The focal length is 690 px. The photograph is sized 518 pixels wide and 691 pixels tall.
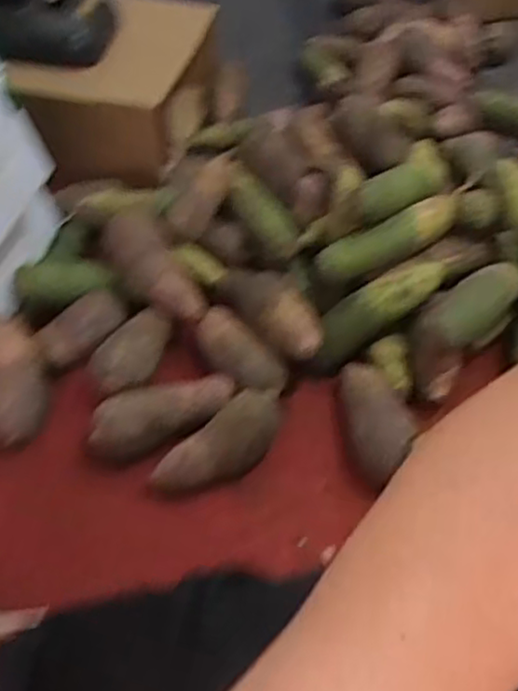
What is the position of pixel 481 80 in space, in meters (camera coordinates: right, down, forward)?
(0.428, -0.511, 1.300)

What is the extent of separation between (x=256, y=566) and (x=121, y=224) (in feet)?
1.531

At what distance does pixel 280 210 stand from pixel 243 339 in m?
0.206

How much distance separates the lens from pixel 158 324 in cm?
87.5

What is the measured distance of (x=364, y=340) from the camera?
841 mm

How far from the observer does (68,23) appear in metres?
1.063

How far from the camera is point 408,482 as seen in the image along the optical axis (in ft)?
0.712

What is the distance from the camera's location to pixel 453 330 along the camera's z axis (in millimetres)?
803

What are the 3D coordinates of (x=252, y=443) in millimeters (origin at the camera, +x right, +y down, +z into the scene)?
(-7, 108, 774)

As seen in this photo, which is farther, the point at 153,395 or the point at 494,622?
the point at 153,395

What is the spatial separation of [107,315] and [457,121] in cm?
65.8

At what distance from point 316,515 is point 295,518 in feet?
0.077

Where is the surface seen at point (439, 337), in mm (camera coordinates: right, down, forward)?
(210, -10, 809)

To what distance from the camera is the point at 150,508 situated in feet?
2.461

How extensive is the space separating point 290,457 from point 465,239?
35.7cm

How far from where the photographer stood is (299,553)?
2.438 feet

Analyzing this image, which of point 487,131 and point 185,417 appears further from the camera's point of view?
point 487,131

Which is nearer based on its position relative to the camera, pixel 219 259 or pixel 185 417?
pixel 185 417

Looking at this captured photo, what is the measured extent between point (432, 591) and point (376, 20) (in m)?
1.382

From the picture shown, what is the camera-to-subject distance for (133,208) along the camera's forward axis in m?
0.950

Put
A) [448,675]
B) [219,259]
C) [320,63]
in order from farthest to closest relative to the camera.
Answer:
[320,63], [219,259], [448,675]

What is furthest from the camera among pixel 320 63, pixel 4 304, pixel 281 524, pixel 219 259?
pixel 320 63

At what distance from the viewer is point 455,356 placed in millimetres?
809
